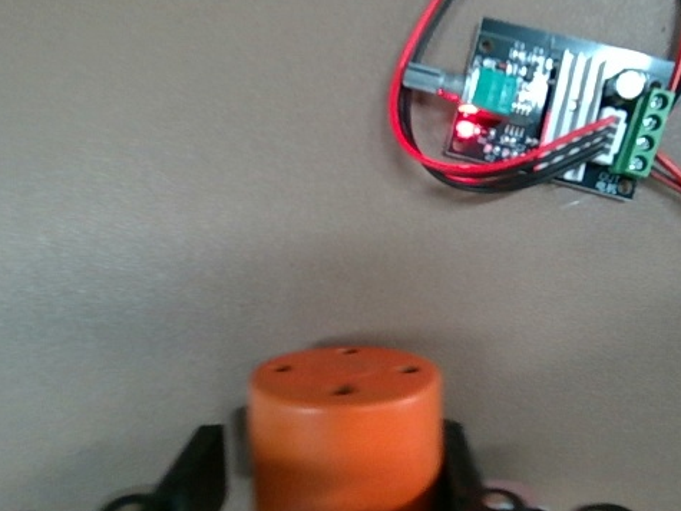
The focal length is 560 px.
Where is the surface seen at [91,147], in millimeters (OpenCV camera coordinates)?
(-70, -30, 157)

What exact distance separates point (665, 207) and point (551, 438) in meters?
0.069

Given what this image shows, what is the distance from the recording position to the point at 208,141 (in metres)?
0.153

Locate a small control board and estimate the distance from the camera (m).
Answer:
(556, 119), 0.133 m

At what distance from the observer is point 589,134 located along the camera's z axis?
0.130 meters

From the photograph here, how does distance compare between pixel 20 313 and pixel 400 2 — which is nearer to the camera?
pixel 400 2

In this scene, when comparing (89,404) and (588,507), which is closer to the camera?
(588,507)

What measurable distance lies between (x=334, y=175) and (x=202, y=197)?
37 mm

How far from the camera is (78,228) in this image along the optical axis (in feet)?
0.527

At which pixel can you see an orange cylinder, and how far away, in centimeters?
[343,429], 11.5 centimeters

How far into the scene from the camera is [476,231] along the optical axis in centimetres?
14.7

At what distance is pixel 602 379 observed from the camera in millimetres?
148

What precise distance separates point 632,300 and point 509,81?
6.7 cm

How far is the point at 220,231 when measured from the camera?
156mm

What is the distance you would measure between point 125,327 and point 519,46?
13.2cm

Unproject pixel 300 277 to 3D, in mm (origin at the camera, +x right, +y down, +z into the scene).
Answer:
(-11, 6, 154)

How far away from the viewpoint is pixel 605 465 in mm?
150

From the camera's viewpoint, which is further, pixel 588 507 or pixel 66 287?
pixel 66 287

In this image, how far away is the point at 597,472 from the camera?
15.1 cm
